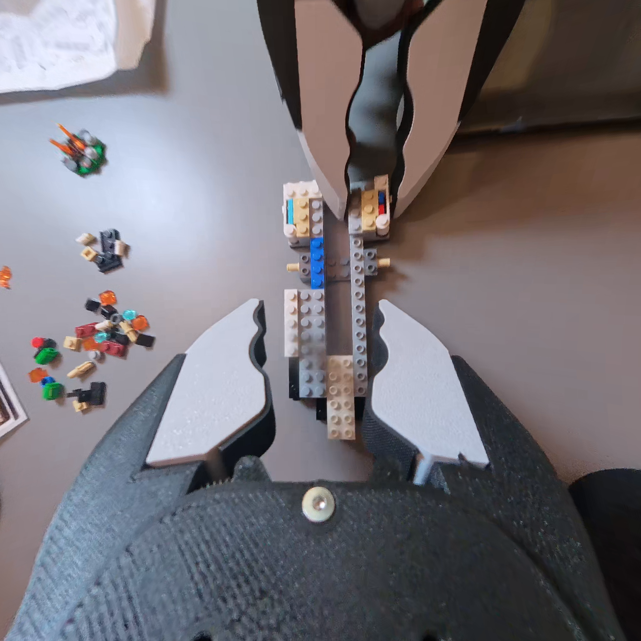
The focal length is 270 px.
How far away from the viewer does the surface at (559, 245) sit, in meters? Answer in JSON. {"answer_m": 0.165}
Estimate the camera's range to the surface at (275, 133). Measure in meters. Answer in JSON. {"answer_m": 0.192}
Please tell me the depth of the surface at (52, 349) as seen from the camera. Measure in meters. Answer in JSON. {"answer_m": 0.194}
Tell me the distance from the viewpoint to the surface at (485, 245). Measure in meters. Answer in JSON. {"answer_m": 0.170}
